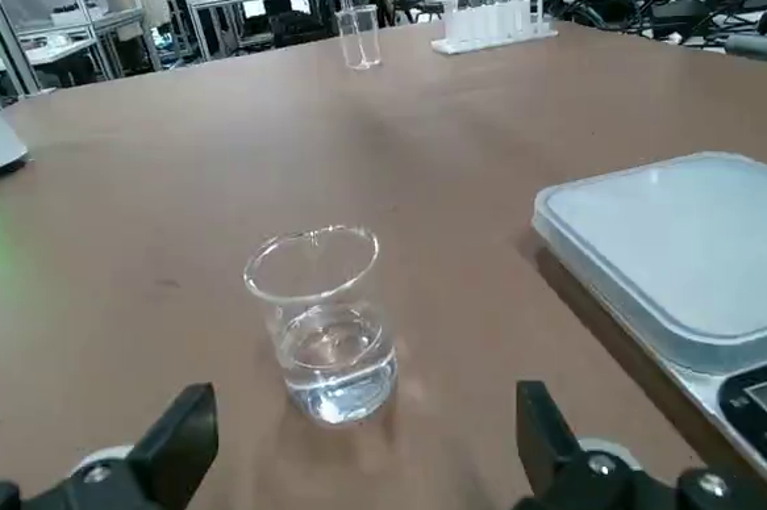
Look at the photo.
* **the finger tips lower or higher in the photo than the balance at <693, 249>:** lower
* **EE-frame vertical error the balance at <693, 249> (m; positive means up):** +0.024
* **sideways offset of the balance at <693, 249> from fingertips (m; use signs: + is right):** +0.149
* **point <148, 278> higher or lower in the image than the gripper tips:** higher
